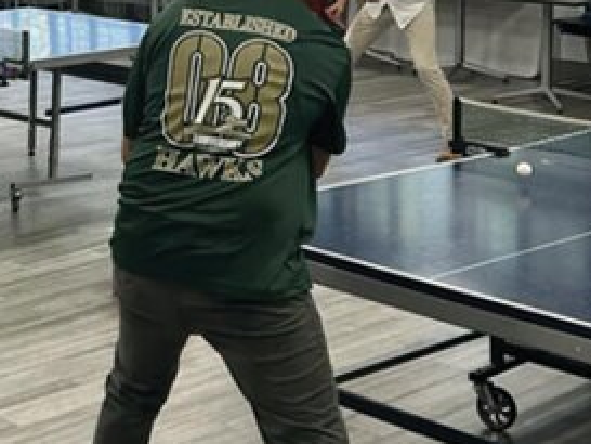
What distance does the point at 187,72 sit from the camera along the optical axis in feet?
10.2

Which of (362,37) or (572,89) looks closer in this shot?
(362,37)

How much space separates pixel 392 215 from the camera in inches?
161

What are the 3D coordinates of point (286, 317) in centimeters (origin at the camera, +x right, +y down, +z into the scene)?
(-2, 18, 309)

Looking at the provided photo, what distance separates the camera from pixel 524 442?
4697 mm

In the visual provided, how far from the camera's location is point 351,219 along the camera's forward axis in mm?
4031

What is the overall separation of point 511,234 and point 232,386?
1.36 metres

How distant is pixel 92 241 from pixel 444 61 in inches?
239

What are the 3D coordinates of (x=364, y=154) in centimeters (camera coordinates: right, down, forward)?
(36, -36, 880)

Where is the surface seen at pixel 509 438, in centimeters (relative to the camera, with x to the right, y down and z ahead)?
(58, 59, 470)

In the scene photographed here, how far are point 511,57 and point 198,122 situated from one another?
9.21 meters

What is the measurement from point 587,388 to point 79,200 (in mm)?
3093

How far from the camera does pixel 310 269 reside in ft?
11.9

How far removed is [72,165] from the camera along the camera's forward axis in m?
8.22

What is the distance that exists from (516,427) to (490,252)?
3.80ft

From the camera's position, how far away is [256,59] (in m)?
3.03

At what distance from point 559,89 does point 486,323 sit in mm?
8359

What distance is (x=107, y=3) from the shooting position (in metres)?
15.1

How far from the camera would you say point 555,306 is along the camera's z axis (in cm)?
334
